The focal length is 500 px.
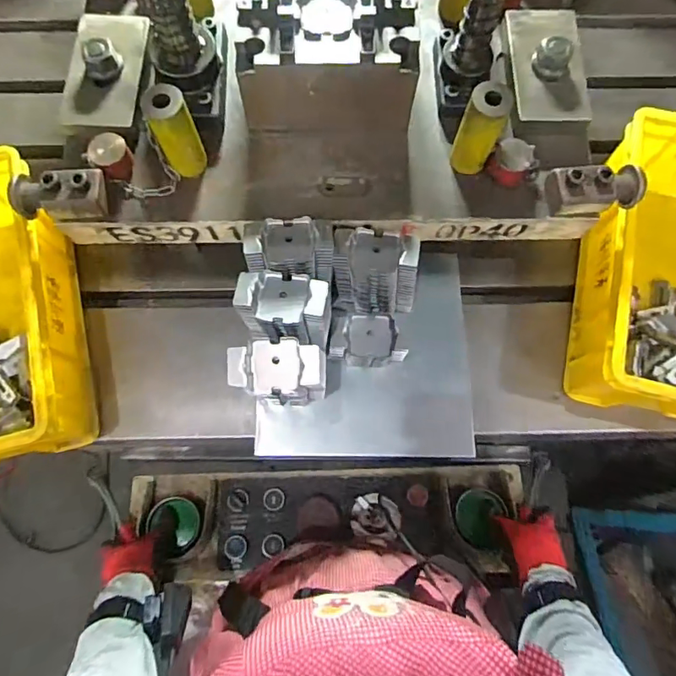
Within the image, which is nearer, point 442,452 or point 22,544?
point 442,452

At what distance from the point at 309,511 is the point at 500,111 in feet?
1.767

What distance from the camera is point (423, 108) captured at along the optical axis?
586 mm

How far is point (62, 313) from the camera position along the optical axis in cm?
61.2

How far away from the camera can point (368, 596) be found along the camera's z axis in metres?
0.374

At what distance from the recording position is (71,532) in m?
1.605

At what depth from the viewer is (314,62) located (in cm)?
48.8

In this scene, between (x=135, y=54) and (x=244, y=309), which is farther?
(x=135, y=54)

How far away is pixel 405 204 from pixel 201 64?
0.875 feet

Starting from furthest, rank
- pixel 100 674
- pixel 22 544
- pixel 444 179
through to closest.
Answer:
pixel 22 544 > pixel 444 179 > pixel 100 674

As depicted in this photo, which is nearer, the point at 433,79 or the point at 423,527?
the point at 433,79

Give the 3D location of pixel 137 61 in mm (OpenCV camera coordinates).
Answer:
(-227, -313, 571)

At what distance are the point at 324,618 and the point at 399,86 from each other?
51.4cm

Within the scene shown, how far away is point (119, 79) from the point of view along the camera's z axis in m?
0.564

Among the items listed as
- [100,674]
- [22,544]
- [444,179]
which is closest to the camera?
[100,674]

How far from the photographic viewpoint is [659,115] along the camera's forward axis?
0.609 m

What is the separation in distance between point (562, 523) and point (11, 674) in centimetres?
167.6

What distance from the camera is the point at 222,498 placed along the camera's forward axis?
0.726m

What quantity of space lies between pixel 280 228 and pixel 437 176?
186mm

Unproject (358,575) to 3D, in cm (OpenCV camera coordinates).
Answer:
(2.0, 23.3, 49.4)

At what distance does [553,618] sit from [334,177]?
517mm

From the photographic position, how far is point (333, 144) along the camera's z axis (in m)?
0.569

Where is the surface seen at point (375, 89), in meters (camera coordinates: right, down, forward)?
(0.041, -0.272, 0.555)
